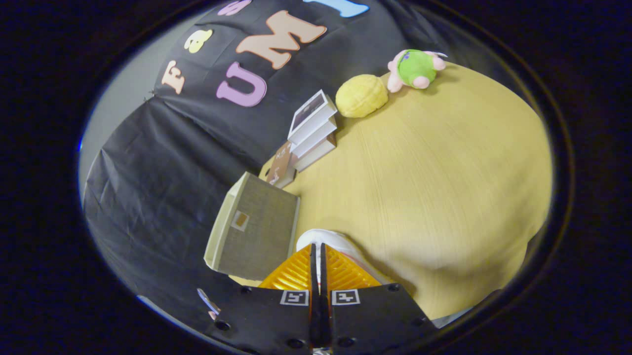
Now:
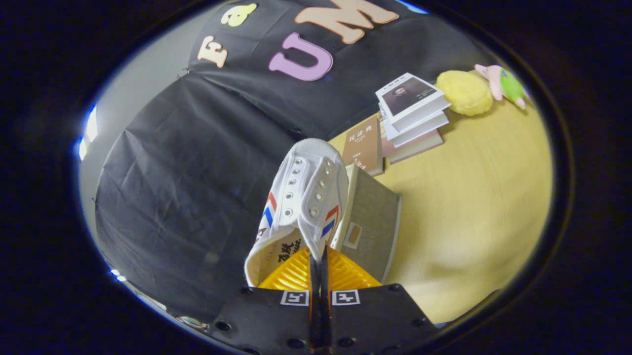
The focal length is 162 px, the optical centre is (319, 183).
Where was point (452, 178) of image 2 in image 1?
[337, 175]
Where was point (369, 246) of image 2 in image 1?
[258, 231]
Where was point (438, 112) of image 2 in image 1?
[325, 121]
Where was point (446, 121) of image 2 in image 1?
[335, 127]
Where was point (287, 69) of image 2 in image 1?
[230, 97]
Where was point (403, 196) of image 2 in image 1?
[301, 197]
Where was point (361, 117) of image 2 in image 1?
hidden
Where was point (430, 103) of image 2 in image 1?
[317, 114]
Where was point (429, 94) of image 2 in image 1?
[318, 106]
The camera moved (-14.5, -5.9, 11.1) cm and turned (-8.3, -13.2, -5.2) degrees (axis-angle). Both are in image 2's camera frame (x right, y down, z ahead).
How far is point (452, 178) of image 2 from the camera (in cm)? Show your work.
In image 1: (337, 175)
Lens distortion: too large to triangulate
Estimated depth ≈ 25.9 cm
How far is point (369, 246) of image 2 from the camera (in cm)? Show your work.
In image 1: (258, 231)
Lens distortion: too large to triangulate
Estimated depth ≈ 23.5 cm
